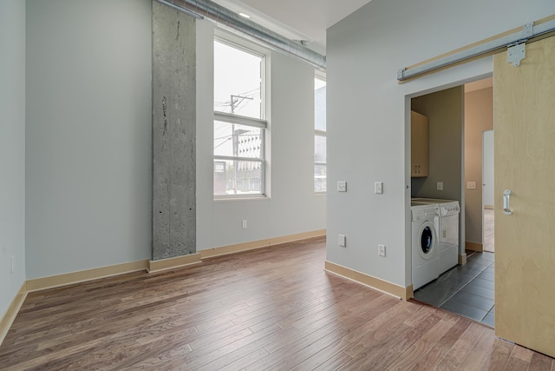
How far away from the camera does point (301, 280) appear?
314 centimetres

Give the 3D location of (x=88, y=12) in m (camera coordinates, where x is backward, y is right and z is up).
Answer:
(-3.09, -2.29, 2.08)

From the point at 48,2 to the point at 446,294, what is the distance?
5409 mm

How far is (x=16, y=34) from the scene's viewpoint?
246 centimetres

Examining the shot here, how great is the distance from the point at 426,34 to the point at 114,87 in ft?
11.8

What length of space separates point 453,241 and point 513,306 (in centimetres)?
174

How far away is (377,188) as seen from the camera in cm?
281

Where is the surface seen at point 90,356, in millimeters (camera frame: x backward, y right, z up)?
(-1772, -1294, -1183)

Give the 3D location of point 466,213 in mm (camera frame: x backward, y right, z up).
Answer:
(-4445, 3290, -482)

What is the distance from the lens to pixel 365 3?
2.86m

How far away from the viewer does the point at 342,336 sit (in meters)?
1.98

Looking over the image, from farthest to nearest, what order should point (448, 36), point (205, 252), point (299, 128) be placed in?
1. point (299, 128)
2. point (205, 252)
3. point (448, 36)

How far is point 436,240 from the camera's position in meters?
3.13

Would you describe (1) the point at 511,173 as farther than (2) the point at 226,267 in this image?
No

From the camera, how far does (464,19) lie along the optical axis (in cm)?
220

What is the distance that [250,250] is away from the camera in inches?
176

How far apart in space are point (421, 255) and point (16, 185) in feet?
13.8

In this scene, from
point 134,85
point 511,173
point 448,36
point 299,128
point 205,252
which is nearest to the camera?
point 511,173

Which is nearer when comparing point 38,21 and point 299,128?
point 38,21

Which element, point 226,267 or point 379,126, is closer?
point 379,126

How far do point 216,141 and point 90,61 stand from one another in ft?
6.10

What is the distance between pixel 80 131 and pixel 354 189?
335cm

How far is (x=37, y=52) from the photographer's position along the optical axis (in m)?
2.82
